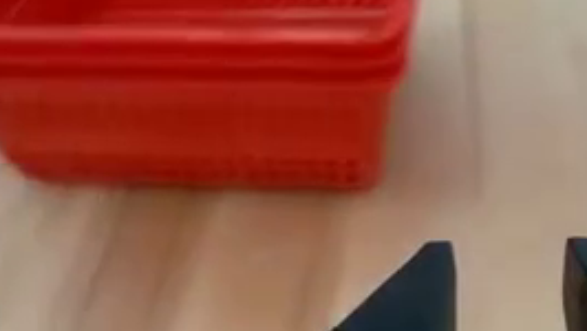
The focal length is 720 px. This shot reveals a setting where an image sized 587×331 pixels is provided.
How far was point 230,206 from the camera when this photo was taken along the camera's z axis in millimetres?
254

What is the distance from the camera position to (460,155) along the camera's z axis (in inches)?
10.00

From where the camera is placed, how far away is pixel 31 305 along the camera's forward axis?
0.782 ft

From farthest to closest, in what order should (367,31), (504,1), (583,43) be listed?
(504,1), (583,43), (367,31)

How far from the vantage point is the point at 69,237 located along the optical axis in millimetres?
257

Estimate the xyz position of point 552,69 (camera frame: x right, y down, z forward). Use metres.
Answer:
(0.107, -0.040, 0.281)

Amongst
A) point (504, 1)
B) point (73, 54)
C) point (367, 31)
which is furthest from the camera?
point (504, 1)

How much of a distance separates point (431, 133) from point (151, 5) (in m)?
0.14

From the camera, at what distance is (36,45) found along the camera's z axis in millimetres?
215

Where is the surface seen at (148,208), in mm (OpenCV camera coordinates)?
(-47, 15, 260)

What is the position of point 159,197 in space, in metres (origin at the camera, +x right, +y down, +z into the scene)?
(-0.044, 0.011, 0.262)

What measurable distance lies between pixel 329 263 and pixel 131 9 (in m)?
0.15

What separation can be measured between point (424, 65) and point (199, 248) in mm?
121

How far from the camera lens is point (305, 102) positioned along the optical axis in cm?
20.9

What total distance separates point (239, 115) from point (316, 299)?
6.0cm

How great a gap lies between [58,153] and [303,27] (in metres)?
0.10

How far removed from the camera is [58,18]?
0.30 m

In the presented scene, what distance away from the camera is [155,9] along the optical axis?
31.8cm

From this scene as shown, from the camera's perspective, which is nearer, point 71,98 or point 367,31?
point 367,31

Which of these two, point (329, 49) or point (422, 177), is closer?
point (329, 49)

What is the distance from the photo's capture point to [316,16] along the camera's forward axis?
295 millimetres

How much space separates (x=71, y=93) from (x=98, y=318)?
67 mm
